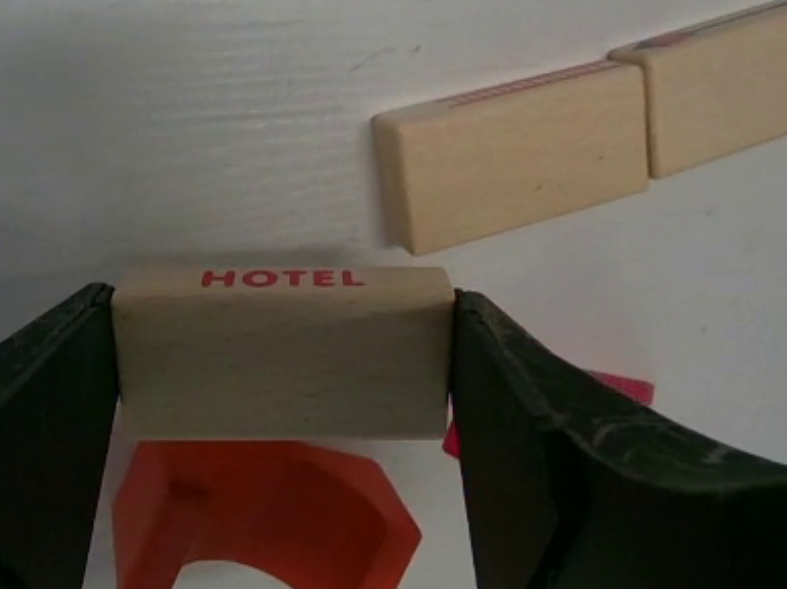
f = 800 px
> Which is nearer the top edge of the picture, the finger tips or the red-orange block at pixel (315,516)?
The finger tips are nearer the top of the picture than the red-orange block at pixel (315,516).
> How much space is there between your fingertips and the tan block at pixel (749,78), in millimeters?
About 120 mm from the tan block at pixel (749,78).
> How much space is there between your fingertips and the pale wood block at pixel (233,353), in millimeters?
About 15 mm from the pale wood block at pixel (233,353).
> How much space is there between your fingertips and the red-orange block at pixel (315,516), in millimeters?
About 61 mm from the red-orange block at pixel (315,516).
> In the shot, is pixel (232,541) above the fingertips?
No.
